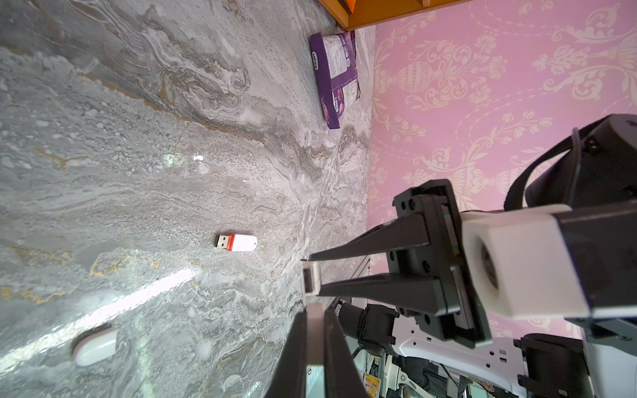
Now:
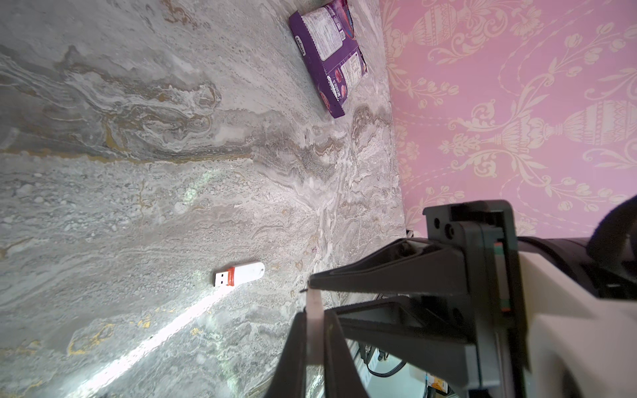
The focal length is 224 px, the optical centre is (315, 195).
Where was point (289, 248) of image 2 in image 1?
[276, 231]
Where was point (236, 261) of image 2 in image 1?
[235, 230]
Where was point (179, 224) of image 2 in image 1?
[199, 182]
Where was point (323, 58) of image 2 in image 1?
[332, 76]
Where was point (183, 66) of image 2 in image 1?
[228, 48]
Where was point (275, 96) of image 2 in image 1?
[289, 96]
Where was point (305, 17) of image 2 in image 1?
[324, 39]
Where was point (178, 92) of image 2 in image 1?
[220, 68]
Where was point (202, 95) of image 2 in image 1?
[237, 77]
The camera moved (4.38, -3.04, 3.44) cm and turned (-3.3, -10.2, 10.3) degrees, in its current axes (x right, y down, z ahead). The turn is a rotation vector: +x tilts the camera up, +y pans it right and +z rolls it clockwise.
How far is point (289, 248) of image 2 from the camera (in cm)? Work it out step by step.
Same point in image 1: (276, 231)
Lens distortion: small
With the camera's turn undone = (276, 231) rotated by (3.3, 10.2, -10.3) degrees = (322, 220)
Parallax in x = 322 - 289 = 33 px
Pixels from centre = 322 - 315 = 7 px
Depth = (focal length * move right - pixels from centre * move ahead) / parallax = (224 * 4.38 - 7 * 3.44) / 33 = (981.12 - 24.08) / 33 = 957.04 / 33 = 29.0 cm
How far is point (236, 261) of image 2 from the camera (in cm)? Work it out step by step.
Same point in image 1: (235, 230)
Lens distortion: small
With the camera's turn undone = (235, 230) rotated by (3.3, 10.2, -10.3) degrees = (284, 225)
Parallax in x = 284 - 236 = 48 px
Pixels from centre = 284 - 315 = -31 px
Depth = (focal length * move right - pixels from centre * move ahead) / parallax = (224 * 4.38 - (-31) * 3.44) / 48 = (981.12 - (-106.64)) / 48 = 1087.76 / 48 = 22.7 cm
